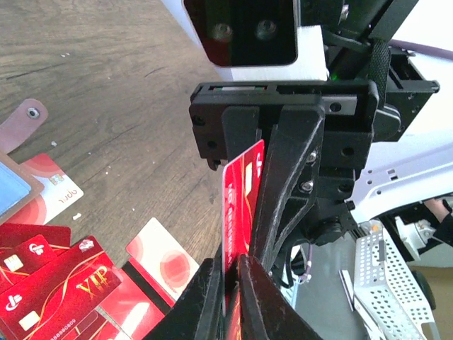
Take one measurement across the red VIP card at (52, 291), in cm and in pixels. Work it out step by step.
Actual size ≈ 5.3 cm
Opposite edges: (38, 269), (75, 325)
Apparent size = sqrt((75 - 38)^2 + (325 - 269)^2) = 67 px
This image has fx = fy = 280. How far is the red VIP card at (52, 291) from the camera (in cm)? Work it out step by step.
Depth = focal length * actual size / apparent size = 280 * 5.3 / 67 = 22.1 cm
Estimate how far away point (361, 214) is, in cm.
38.1
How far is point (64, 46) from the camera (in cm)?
33.9
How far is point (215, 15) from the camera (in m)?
0.107
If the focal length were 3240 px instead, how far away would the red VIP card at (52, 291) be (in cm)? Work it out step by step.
Depth = focal length * actual size / apparent size = 3240 * 5.3 / 67 = 256.3 cm
